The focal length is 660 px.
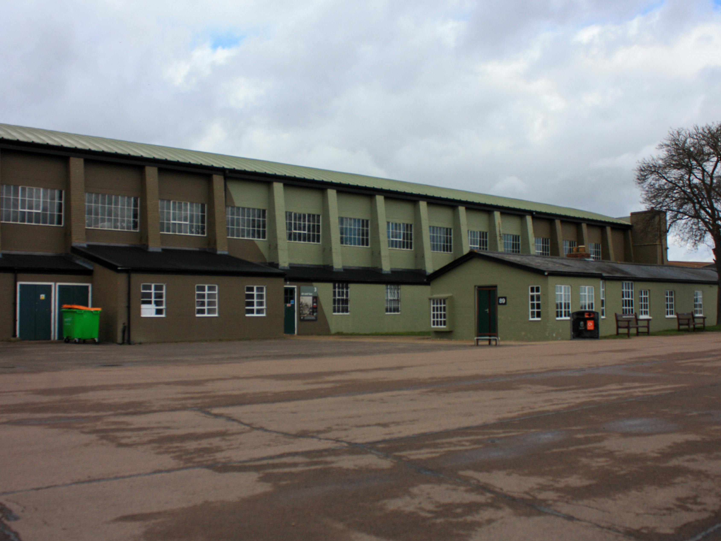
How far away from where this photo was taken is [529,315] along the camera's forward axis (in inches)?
1090

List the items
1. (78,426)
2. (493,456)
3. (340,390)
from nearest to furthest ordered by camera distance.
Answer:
(493,456)
(78,426)
(340,390)

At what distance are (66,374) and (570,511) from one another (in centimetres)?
1235

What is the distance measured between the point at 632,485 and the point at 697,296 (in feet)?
125

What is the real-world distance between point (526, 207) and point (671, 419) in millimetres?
48047

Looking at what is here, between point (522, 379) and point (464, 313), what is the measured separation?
57.2 ft

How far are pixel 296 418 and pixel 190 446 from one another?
6.35ft

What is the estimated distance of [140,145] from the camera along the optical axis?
118 ft

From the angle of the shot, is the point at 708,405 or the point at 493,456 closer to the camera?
the point at 493,456

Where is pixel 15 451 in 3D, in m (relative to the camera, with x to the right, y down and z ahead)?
(-3.54, 1.85, 6.77)

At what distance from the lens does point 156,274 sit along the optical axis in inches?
1083

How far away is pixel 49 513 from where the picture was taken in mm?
4804

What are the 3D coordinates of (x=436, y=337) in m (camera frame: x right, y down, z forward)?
(3.59, 3.16, 31.00)

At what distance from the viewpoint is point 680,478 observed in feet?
18.7

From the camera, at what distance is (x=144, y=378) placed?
13.5 m

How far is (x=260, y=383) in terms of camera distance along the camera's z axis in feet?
41.8

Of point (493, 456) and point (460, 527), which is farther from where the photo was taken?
point (493, 456)

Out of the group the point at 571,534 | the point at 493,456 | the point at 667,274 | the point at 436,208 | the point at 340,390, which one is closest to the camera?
the point at 571,534

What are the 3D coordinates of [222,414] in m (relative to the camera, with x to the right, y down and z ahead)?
(-1.90, 1.98, 9.06)

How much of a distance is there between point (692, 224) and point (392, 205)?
1850 centimetres

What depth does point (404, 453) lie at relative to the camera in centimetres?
663

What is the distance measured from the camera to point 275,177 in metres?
37.7

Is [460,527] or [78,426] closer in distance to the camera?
[460,527]
